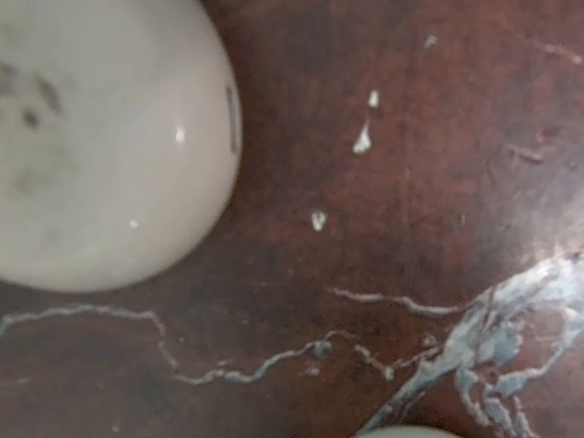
> Estimate depth: the surface at (270,75).
(a) 7.9 centimeters
(b) 4.5 centimeters
a
> I'd like the distance from the camera to the surface at (570,315).
(a) 4.5 centimeters
(b) 7.5 centimeters
b
> Looking at this photo, what's the depth of the surface at (262,363)?
(a) 4.9 centimeters
(b) 17.3 centimeters
(c) 9.2 centimeters
c
